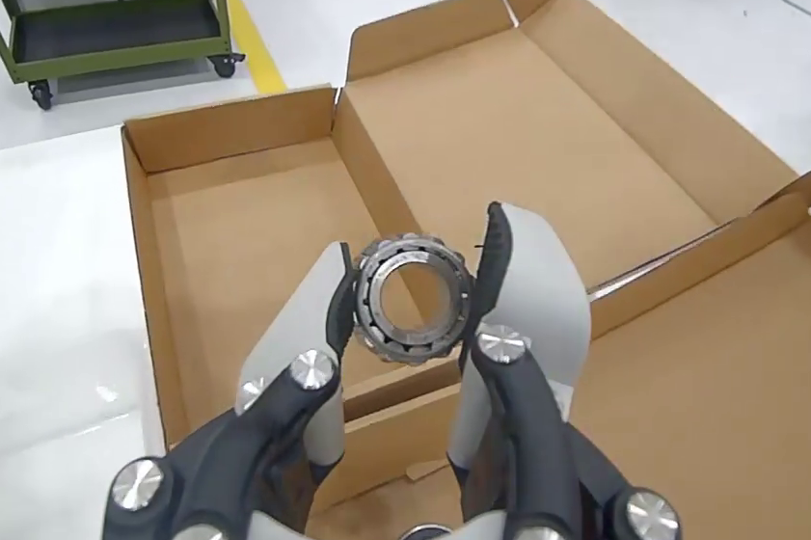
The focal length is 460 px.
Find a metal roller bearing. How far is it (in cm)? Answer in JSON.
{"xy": [391, 342], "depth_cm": 11.8}
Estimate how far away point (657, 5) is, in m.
2.296
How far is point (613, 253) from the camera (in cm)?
33.8
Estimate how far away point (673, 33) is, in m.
2.135
